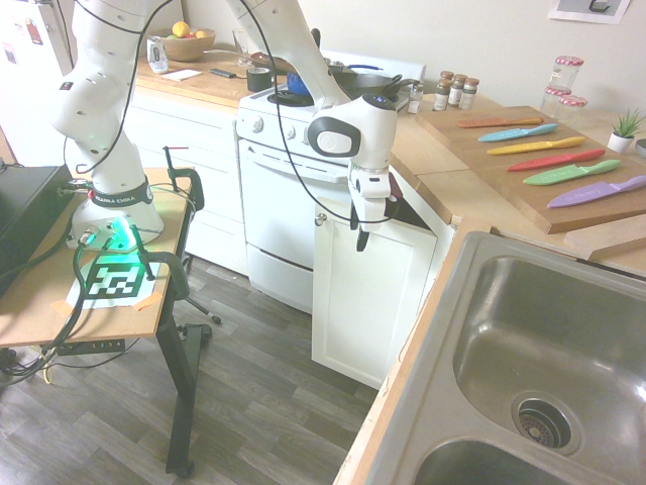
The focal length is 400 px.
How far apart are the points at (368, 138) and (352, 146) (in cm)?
3.5
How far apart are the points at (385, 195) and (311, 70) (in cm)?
29.9
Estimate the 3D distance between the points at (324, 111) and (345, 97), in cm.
10.6
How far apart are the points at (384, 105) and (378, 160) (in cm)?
10.9
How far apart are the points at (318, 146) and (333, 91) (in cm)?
14.7
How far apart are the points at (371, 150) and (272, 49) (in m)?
0.262
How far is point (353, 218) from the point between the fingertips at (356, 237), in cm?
4.9
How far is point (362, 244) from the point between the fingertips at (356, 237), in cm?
5.1
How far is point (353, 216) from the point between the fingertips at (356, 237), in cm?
5.3
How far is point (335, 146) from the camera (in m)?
0.787
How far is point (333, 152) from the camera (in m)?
0.795
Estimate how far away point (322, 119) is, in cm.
77.3
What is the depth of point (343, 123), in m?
0.768
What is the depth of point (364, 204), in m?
0.816
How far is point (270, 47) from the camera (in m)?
0.705
